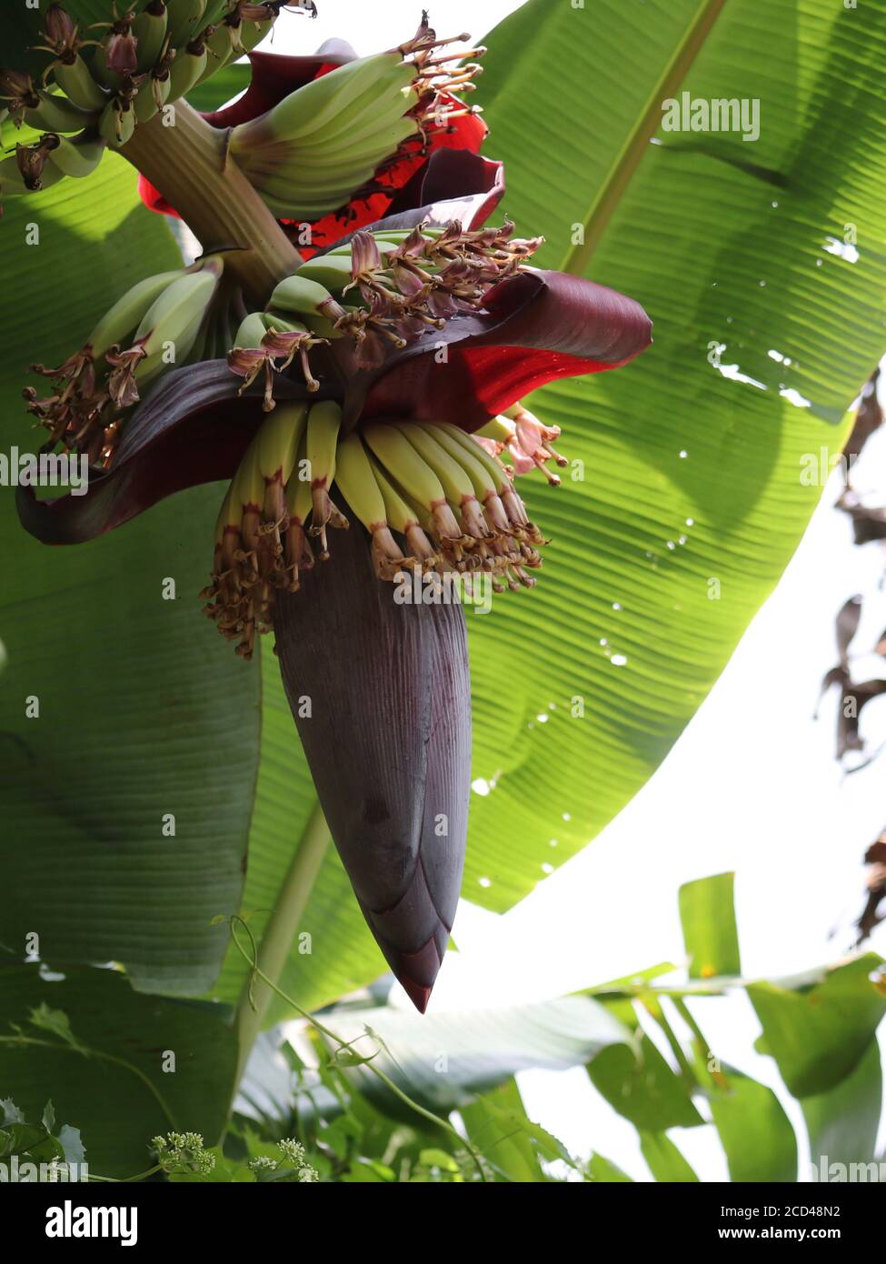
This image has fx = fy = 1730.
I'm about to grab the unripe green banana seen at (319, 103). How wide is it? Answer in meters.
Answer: Probably around 0.020 m.
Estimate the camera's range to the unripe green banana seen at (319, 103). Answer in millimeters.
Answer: Around 810 mm.
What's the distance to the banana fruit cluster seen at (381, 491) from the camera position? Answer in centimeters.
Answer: Looks like 77.7 cm.
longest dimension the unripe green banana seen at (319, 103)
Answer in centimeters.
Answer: Around 9.0 cm, longest side.
